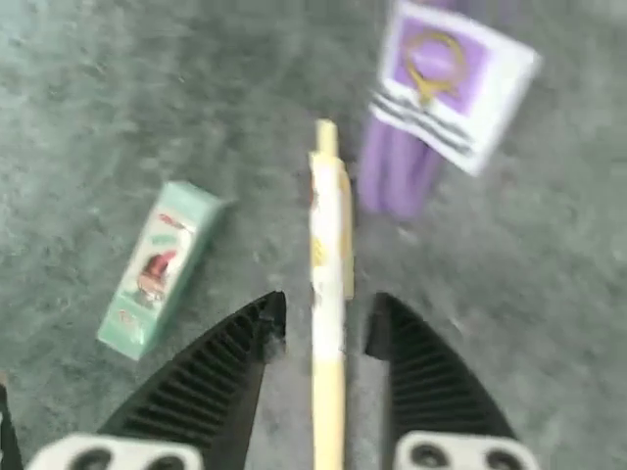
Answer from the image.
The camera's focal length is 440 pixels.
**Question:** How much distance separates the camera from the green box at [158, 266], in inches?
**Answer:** about 6.0in

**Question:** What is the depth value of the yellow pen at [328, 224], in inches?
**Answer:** about 5.8in

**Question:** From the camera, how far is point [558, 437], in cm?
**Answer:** about 15.9cm

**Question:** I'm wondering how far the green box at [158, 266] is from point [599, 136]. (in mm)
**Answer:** about 155mm

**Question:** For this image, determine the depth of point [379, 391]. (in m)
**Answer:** about 0.161m

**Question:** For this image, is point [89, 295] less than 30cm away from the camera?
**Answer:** yes

